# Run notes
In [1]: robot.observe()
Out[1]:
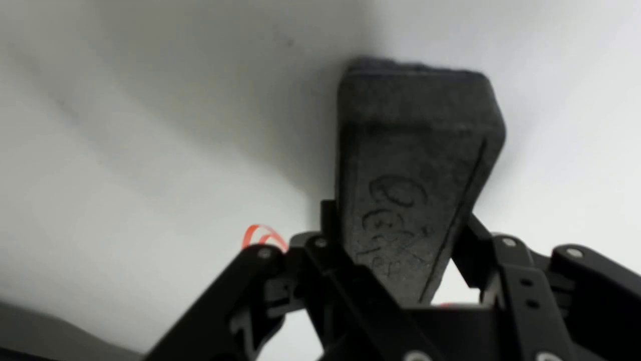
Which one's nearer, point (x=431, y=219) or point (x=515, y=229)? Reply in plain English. Comparing point (x=431, y=219) with point (x=515, y=229), the nearer to the camera is point (x=431, y=219).
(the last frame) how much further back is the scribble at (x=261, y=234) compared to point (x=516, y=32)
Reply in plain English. Relative to the camera, the scribble at (x=261, y=234) is deeper than point (x=516, y=32) by 11.7cm.
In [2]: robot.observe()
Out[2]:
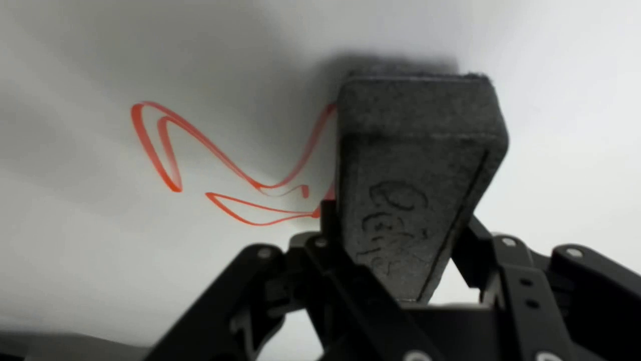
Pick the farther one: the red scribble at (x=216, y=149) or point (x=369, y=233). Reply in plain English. Of the red scribble at (x=216, y=149) and point (x=369, y=233), the one with the larger depth is the red scribble at (x=216, y=149).
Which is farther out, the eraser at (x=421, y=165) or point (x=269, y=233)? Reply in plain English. Of the eraser at (x=421, y=165) and point (x=269, y=233), the more remote from the camera is point (x=269, y=233).
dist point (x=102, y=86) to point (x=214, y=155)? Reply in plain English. From point (x=102, y=86) to point (x=214, y=155) it is 5.4cm.
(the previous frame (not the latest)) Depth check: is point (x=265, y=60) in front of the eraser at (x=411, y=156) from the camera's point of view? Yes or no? no
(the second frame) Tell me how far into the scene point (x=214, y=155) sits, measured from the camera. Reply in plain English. As far as I can tell, point (x=214, y=155) is 18.1cm from the camera.
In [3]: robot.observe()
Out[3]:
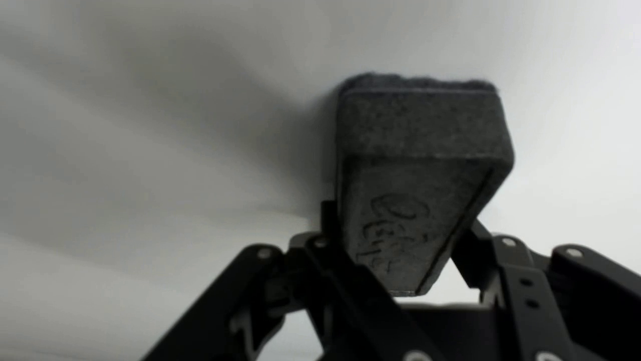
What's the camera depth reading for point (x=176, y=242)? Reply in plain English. The camera sees point (x=176, y=242) at a depth of 20.2cm.
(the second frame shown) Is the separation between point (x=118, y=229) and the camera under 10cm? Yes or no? no
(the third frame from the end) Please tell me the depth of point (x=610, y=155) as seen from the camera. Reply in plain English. From the lens, point (x=610, y=155) is about 14.9cm away.
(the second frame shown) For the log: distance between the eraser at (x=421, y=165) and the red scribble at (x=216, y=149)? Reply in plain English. Measured in 3D, the distance from the eraser at (x=421, y=165) to the red scribble at (x=216, y=149) is 10.7cm.
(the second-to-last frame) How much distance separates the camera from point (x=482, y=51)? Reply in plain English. As far as I can tell, point (x=482, y=51) is 12.7cm from the camera.
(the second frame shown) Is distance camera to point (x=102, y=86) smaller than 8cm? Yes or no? no
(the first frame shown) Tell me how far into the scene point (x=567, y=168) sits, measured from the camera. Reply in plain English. In camera coordinates, point (x=567, y=168) has a depth of 15.6cm.
